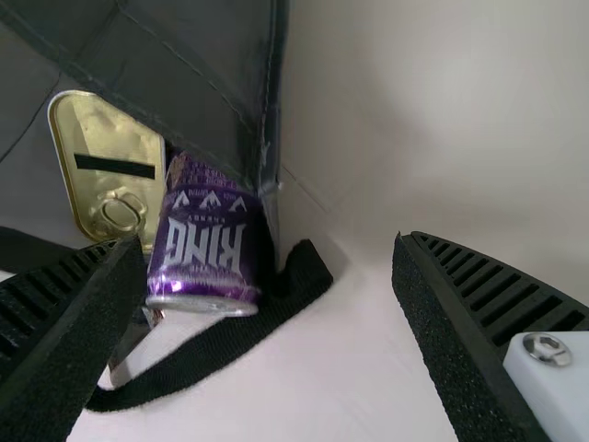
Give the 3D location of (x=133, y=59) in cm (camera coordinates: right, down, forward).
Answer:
(-4.3, -4.3, 9.6)

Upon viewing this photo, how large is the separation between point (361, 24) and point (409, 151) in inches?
3.85

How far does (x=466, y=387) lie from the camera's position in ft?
0.224

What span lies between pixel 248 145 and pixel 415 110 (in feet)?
0.345

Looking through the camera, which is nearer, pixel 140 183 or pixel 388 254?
pixel 388 254

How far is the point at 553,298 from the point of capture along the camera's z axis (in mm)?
76

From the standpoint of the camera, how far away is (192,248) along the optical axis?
0.160 metres

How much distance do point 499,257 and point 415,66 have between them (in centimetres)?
11.0

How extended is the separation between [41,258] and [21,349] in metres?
0.155

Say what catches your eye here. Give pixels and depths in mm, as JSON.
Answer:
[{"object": "rectangular tin", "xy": [90, 202], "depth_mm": 208}, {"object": "purple cylindrical can", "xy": [210, 251], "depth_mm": 160}]

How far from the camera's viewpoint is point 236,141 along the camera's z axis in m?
0.119

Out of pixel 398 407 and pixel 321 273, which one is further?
pixel 321 273

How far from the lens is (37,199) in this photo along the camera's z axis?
0.213 m

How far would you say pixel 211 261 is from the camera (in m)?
0.158

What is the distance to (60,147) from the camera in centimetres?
18.6

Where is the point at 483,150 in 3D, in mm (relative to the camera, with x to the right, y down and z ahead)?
(85, -32, 163)

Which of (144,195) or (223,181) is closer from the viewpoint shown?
(223,181)

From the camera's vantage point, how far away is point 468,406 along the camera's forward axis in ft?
0.222
